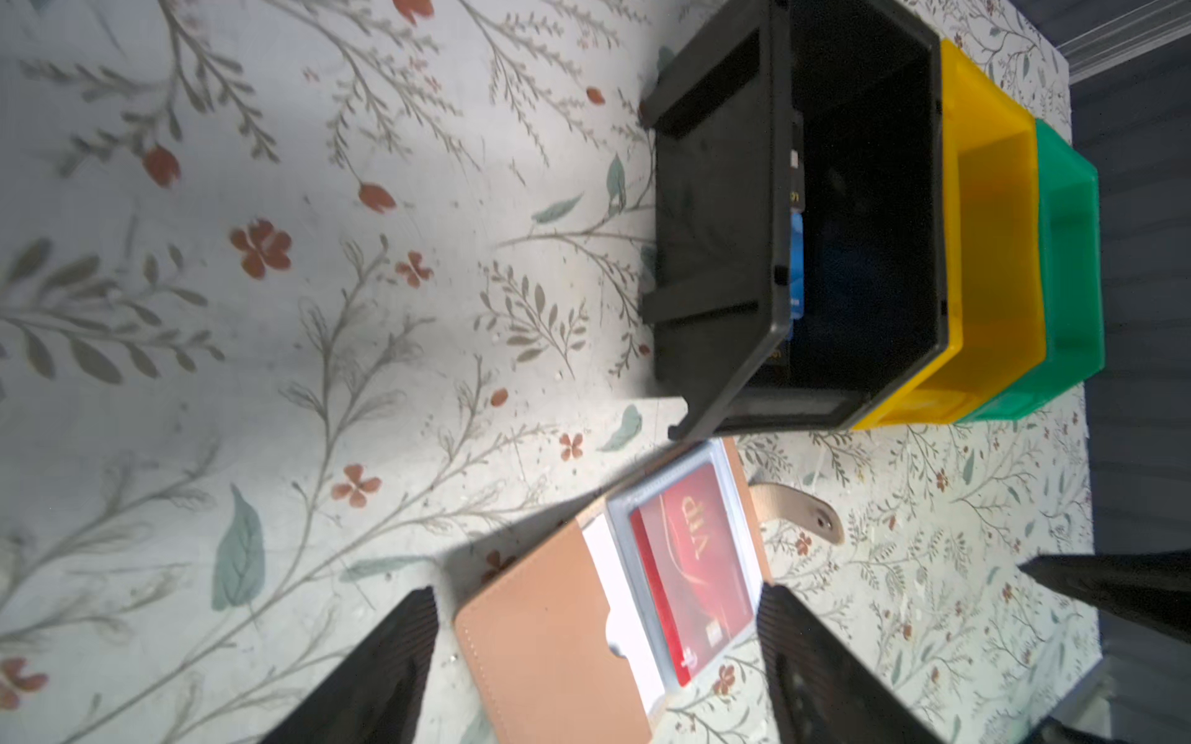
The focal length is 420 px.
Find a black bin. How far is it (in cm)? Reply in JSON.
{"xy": [833, 66], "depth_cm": 20.4}
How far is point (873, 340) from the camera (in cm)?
21.1
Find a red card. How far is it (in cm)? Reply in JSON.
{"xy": [680, 522], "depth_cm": 19.8}
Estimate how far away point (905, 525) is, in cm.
31.4
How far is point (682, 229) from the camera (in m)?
0.187
